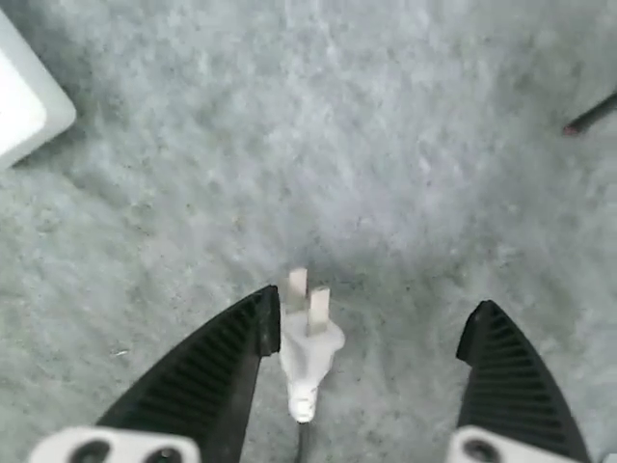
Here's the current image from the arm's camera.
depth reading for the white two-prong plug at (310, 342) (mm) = 130
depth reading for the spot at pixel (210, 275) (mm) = 136
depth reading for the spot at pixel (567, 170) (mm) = 140
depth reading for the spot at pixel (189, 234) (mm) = 131
